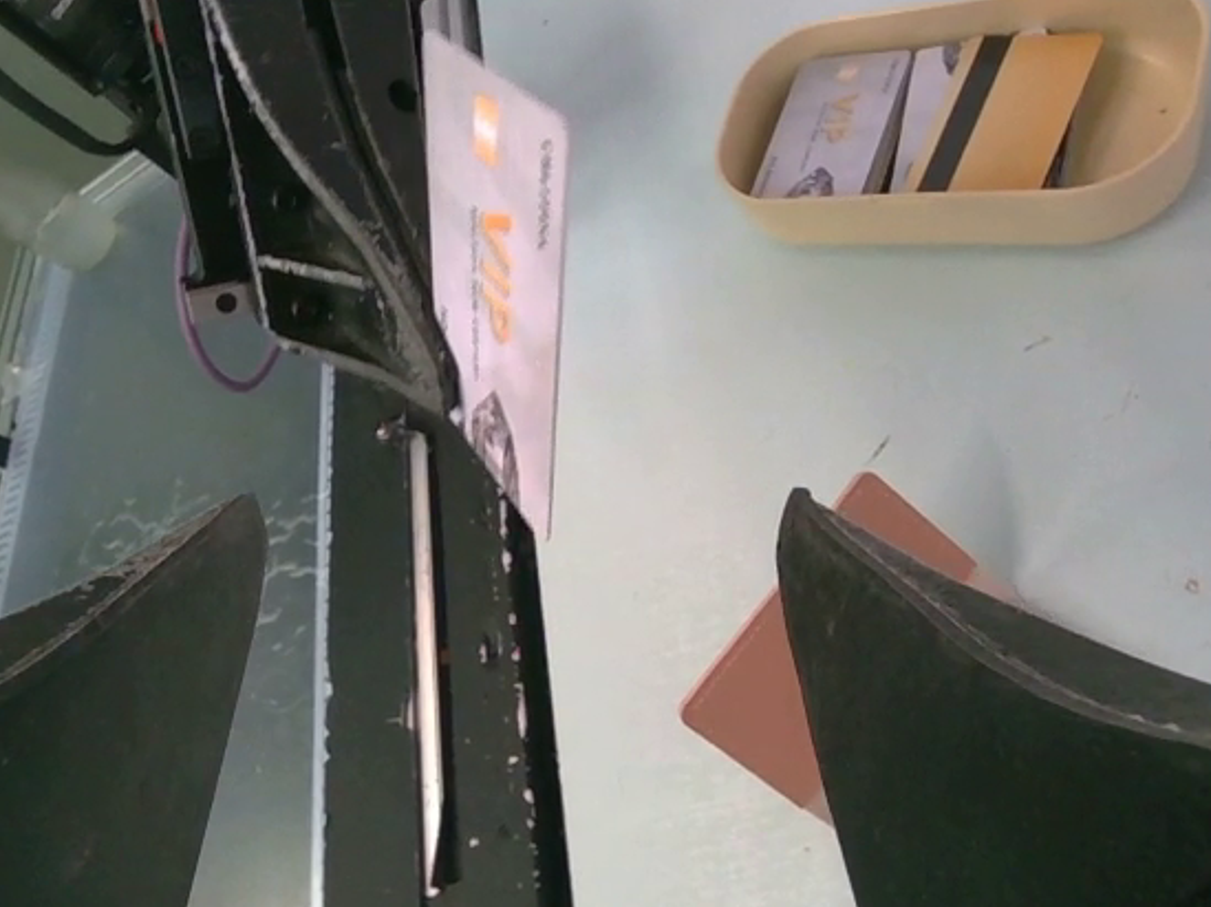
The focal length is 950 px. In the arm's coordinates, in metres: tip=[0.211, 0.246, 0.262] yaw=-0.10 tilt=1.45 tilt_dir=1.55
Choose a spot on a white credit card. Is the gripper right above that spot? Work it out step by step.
White credit card: at (490, 126)
Going straight down, the gripper lands at: (910, 765)
Offset right in the picture ≈ 0.007 m, ignoring height (the point only appears left of the landing spot because of the viewpoint)
Offset up in the picture ≈ 0.062 m
Picture right, in the arm's axes = (cos(yaw), sin(yaw)) = (cos(-0.10), sin(-0.10)) = (0.995, -0.100)
Picture up, in the arm's axes = (-sin(yaw), cos(yaw)) = (0.100, 0.995)
Move = offset right · picture right + offset up · picture up = 0.007 · (0.995, -0.100) + 0.062 · (0.100, 0.995) = (0.013, 0.061) m
Target = tip + move = (0.211, 0.246) + (0.013, 0.061) = (0.224, 0.307) m
Distance to move = √(0.013² + 0.061²) = 0.062 m
Lined up (within 0.02 m)? 0.062 ≥ 0.02, so no
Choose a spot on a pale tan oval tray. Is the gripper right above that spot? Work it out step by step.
Pale tan oval tray: at (1141, 104)
Going straight down, the gripper lands at: (910, 765)
Offset right in the picture ≈ 0.141 m
Offset up in the picture ≈ 0.238 m
Picture right, in the arm's axes = (cos(yaw), sin(yaw)) = (cos(-0.10), sin(-0.10)) = (0.995, -0.100)
Picture up, in the arm's axes = (-sin(yaw), cos(yaw)) = (0.100, 0.995)
Move = offset right · picture right + offset up · picture up = 0.141 · (0.995, -0.100) + 0.238 · (0.100, 0.995) = (0.164, 0.223) m
Target = tip + move = (0.211, 0.246) + (0.164, 0.223) = (0.375, 0.469) m
Distance to move = √(0.164² + 0.223²) = 0.277 m
Lined up (within 0.02 m)? 0.277 ≥ 0.02, so no
